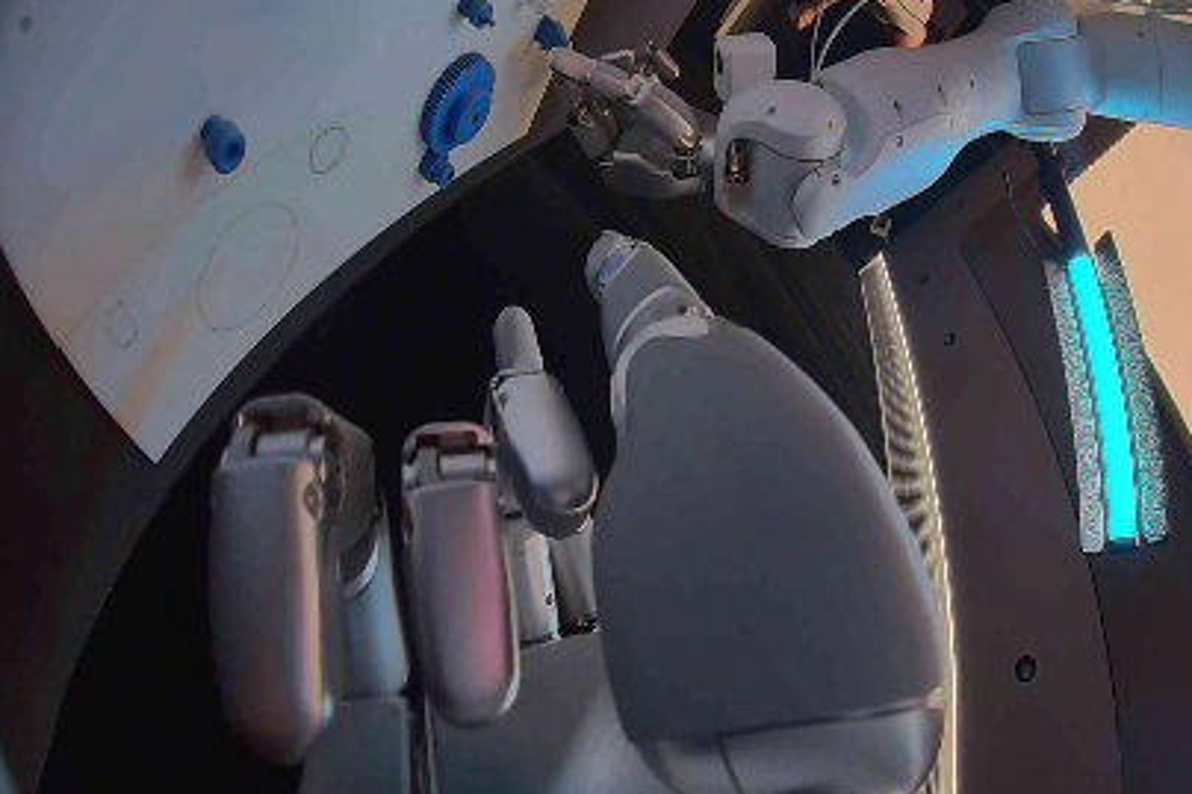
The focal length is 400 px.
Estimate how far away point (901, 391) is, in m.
1.666
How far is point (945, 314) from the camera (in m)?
1.628
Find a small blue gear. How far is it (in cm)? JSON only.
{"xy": [458, 104], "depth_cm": 21.4}
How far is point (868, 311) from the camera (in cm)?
215.0
